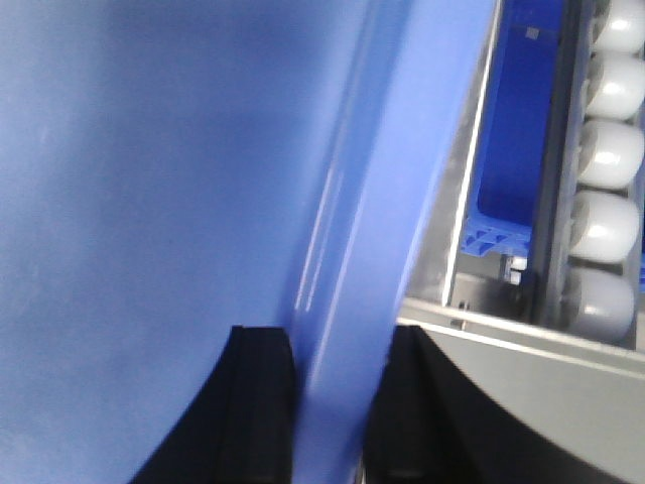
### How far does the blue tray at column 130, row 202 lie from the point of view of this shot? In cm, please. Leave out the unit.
18.8

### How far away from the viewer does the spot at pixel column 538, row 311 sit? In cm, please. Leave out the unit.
23.1

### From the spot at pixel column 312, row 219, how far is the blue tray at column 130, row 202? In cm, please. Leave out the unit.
6.9

